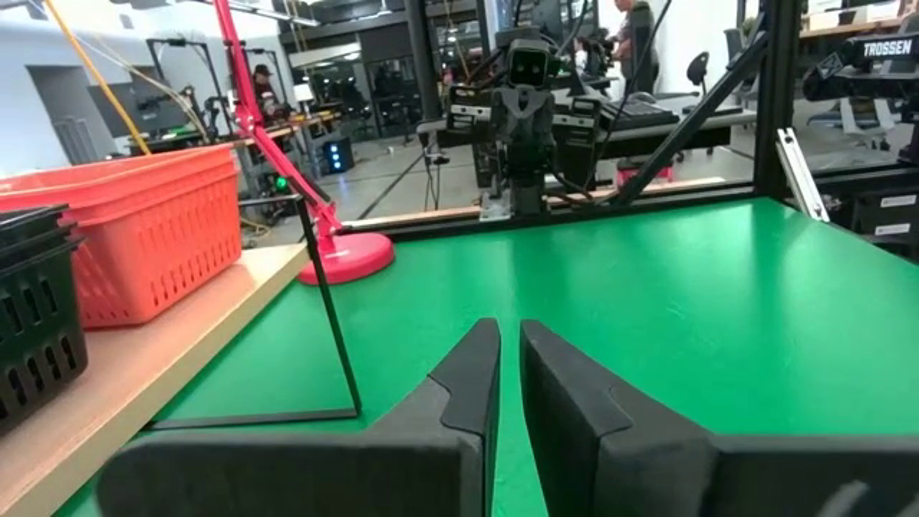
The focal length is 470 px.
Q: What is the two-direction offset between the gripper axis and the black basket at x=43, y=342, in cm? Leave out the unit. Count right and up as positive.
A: -16.1, -2.8
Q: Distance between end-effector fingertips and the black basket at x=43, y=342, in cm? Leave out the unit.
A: 17.0
